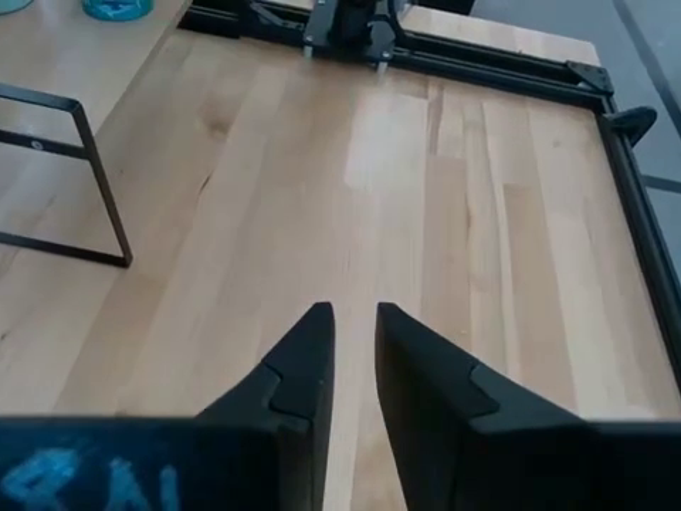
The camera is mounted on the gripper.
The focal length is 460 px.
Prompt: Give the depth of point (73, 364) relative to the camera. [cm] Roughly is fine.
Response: 35 centimetres

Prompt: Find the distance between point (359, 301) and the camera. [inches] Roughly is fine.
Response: 17 inches

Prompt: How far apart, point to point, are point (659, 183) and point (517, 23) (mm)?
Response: 1248 millimetres

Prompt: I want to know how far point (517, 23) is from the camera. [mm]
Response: 2673 millimetres

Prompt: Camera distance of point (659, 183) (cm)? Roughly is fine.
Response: 204 centimetres

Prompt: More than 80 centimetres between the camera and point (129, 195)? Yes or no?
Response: no

